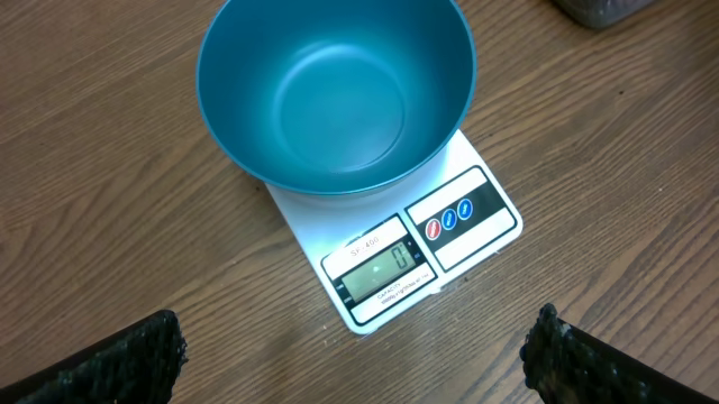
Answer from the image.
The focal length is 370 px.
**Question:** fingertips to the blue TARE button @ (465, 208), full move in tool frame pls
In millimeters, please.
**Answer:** 79 millimeters right; 52 millimeters down; 173 millimeters forward

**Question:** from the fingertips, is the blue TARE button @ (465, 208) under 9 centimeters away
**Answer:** no

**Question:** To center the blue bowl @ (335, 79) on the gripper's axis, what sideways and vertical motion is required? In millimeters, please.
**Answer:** 20 millimeters left; 34 millimeters up

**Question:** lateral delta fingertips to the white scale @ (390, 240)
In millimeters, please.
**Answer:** 22 millimeters right

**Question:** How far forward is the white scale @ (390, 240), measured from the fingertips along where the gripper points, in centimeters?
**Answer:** about 15.8 centimeters

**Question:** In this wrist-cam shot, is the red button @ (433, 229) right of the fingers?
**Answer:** yes

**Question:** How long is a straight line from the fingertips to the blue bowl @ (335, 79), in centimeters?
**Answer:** about 23.0 centimeters

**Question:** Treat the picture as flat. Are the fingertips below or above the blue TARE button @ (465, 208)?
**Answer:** below

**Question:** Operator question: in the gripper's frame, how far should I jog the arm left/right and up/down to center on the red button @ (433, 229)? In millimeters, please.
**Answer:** 53 millimeters right; 64 millimeters down

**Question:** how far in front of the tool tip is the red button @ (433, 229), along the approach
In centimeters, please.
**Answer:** about 16.3 centimeters

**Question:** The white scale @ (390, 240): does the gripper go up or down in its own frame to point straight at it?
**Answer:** down

